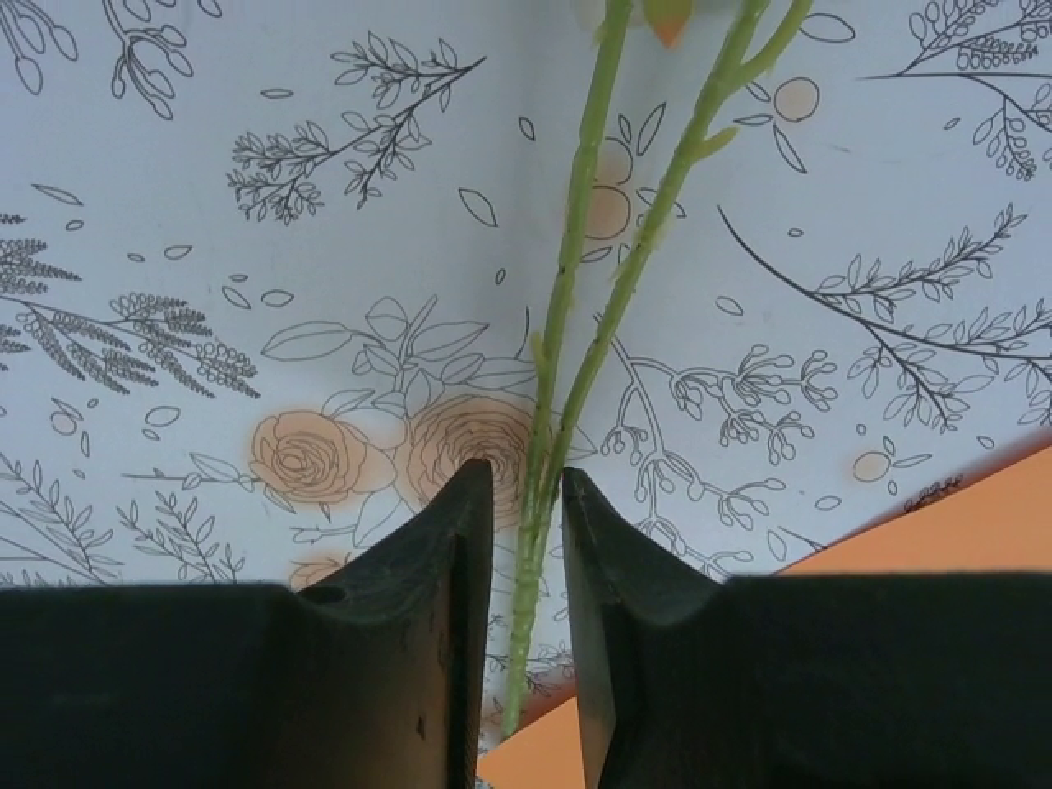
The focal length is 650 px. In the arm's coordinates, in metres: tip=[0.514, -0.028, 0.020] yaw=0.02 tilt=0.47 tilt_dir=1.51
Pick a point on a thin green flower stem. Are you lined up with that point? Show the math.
Thin green flower stem: at (579, 198)
Spot straight below the gripper: (524, 461)
Offset right in the picture ≈ 0.011 m
Offset up in the picture ≈ 0.061 m
Picture right, in the arm's axes = (cos(yaw), sin(yaw)) = (cos(0.02), sin(0.02)) = (1.000, 0.020)
Picture up, in the arm's axes = (-sin(yaw), cos(yaw)) = (-0.020, 1.000)
Move = offset right * picture right + offset up * picture up = 0.011 * (1.000, 0.020) + 0.061 * (-0.020, 1.000) = (0.010, 0.061) m
Goal = tip + move = (0.514, -0.028) + (0.010, 0.061) = (0.524, 0.033) m
Length of the move = sqrt(0.010^2 + 0.061^2) = 0.062 m
Lined up (within 0.02 m)? 0.062 >= 0.02, so no
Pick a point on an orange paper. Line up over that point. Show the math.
Orange paper: at (992, 526)
Spot straight below the gripper: (524, 461)
Offset right in the picture ≈ 0.120 m
Offset up in the picture ≈ -0.020 m
Picture right, in the arm's axes = (cos(yaw), sin(yaw)) = (cos(0.02), sin(0.02)) = (1.000, 0.020)
Picture up, in the arm's axes = (-sin(yaw), cos(yaw)) = (-0.020, 1.000)
Move = offset right * picture right + offset up * picture up = 0.120 * (1.000, 0.020) + (-0.020) * (-0.020, 1.000) = (0.120, -0.018) m
Goal = tip + move = (0.514, -0.028) + (0.120, -0.018) = (0.634, -0.046) m
Length of the move = sqrt(0.120^2 + (-0.018)^2) = 0.121 m
Lined up to begin with (within 0.02 m)? 0.121 >= 0.02, so no
